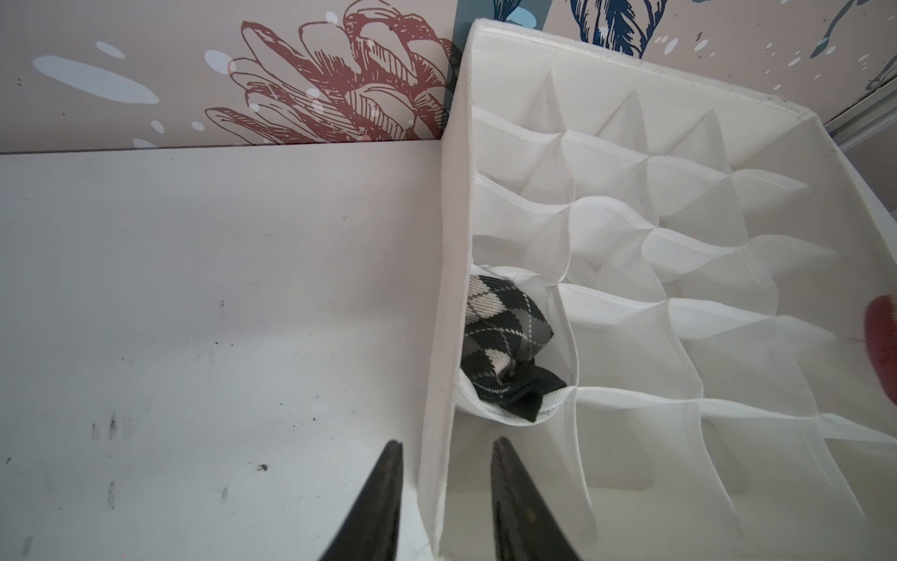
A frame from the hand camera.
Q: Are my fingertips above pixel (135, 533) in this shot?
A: Yes.
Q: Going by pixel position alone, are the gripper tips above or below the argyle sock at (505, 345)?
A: Below.
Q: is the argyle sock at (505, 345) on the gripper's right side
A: Yes
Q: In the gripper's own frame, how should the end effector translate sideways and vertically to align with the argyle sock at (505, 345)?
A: Right: 3.7 centimetres / down: 3.2 centimetres.
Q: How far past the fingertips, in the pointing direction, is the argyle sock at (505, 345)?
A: 8.8 centimetres.
